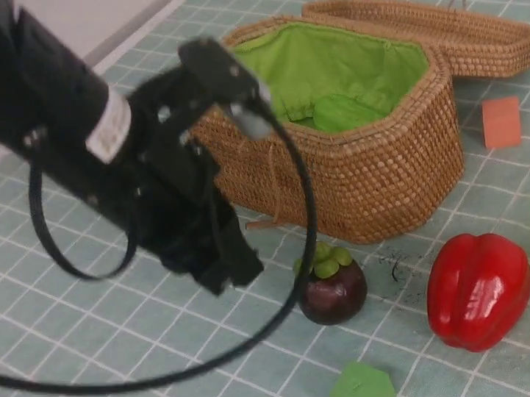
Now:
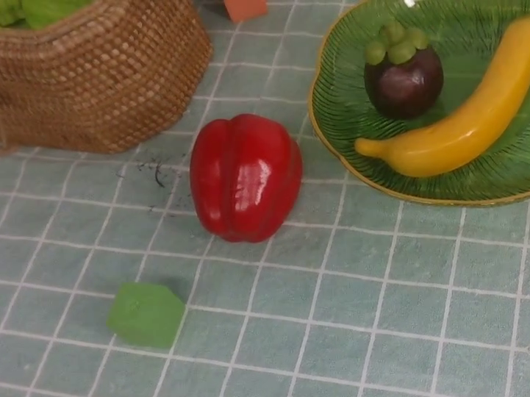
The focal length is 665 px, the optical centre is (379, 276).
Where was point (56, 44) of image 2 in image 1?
[345, 147]
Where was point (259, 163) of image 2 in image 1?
[495, 280]
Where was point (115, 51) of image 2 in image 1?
[390, 161]
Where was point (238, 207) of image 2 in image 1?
[467, 316]
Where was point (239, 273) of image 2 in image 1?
[451, 377]
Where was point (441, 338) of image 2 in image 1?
out of view
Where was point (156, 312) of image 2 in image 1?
[374, 396]
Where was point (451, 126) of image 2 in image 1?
out of view
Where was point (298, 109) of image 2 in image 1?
out of view
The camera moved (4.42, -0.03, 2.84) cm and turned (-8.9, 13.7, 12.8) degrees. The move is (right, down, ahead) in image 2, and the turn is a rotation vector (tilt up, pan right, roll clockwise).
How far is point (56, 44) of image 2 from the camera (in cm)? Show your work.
Match in image 1: (345, 147)
Lens distortion: small
With the camera's turn undone = (345, 147) rotated by (8.9, -13.7, -12.8) degrees = (133, 58)
Parallax in x = 133 - 56 = 77 px
Pixels from centre = 133 - 379 = -246 px
Depth = (focal length * move right - pixels from centre * move ahead) / parallax = (665 * 4.42 - (-246) * 2.84) / 77 = (2939.3 - (-698.64)) / 77 = 3637.94 / 77 = 47.2 cm
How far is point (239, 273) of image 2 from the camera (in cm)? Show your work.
Match in image 1: (451, 377)
Lens distortion: small
With the camera's turn undone = (451, 377) rotated by (8.9, -13.7, -12.8) degrees = (301, 273)
Parallax in x = 301 - 239 = 62 px
Pixels from centre = 301 - 379 = -78 px
Depth = (focal length * move right - pixels from centre * move ahead) / parallax = (665 * 4.42 - (-78) * 2.84) / 62 = (2939.3 - (-221.52)) / 62 = 3160.82 / 62 = 51.0 cm
